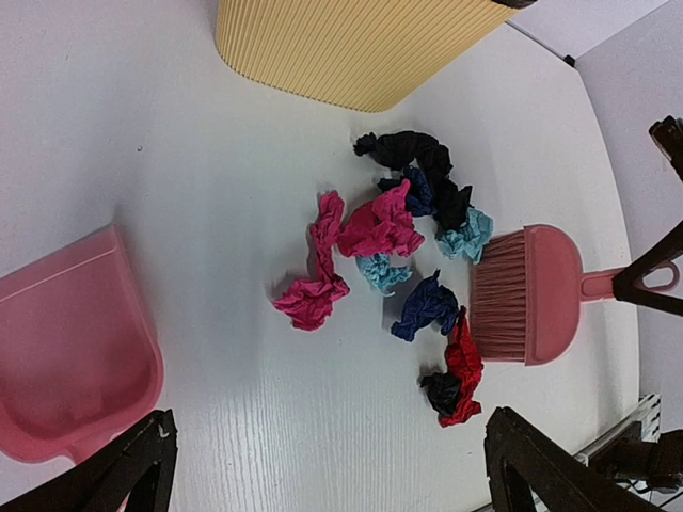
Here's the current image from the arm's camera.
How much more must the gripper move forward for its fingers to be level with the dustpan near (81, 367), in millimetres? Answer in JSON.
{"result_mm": 79}

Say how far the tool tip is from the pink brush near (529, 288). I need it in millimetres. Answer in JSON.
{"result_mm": 244}

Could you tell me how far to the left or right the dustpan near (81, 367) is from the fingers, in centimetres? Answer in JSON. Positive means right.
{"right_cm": -16.5}

